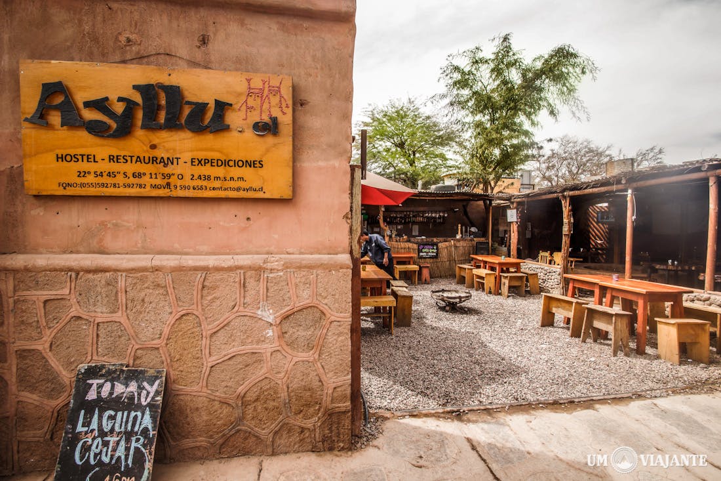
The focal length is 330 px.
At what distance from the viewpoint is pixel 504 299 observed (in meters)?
9.30

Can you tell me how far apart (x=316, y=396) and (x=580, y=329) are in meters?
5.63

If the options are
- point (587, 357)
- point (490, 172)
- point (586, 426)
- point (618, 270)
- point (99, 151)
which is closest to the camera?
point (99, 151)

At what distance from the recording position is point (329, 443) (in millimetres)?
2643

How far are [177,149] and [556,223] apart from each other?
17713 millimetres

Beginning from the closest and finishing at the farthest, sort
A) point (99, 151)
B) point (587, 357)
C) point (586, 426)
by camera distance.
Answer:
1. point (99, 151)
2. point (586, 426)
3. point (587, 357)

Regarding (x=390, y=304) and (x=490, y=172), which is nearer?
(x=390, y=304)

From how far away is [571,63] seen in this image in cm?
1806

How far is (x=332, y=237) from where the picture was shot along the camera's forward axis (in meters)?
2.64

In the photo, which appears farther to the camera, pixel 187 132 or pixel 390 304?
pixel 390 304

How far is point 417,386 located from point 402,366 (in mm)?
634

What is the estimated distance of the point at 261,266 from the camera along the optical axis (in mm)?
2486

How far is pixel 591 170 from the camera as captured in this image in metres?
23.5

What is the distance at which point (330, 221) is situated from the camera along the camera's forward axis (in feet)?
8.65

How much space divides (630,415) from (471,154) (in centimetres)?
1789

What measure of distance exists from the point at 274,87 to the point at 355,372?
7.63 ft

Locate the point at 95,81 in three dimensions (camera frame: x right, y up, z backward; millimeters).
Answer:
(-1859, 1117, -2328)

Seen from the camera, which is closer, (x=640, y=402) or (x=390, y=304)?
(x=640, y=402)

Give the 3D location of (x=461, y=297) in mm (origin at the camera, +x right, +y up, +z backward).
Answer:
(2330, -1312, -7641)

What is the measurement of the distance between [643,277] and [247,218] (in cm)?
1206

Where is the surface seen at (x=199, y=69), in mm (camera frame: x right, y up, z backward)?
(-1177, 1252, -2430)

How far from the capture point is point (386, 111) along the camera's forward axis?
2492 cm

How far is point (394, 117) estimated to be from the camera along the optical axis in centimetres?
2477
